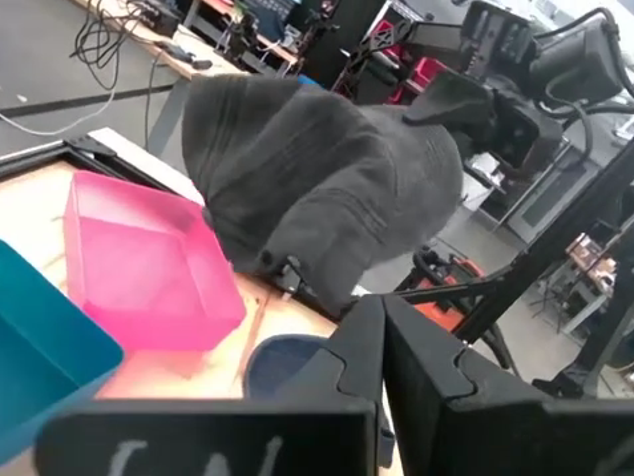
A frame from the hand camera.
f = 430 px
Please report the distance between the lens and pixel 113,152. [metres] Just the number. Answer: 0.764
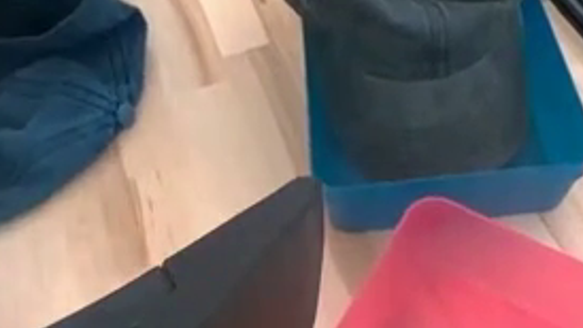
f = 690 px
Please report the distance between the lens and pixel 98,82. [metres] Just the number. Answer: 0.559
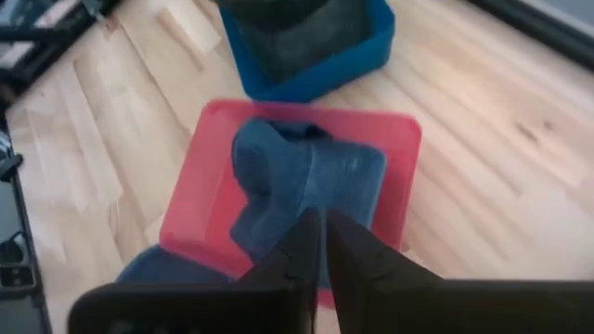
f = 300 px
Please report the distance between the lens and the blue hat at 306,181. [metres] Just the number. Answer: 0.277
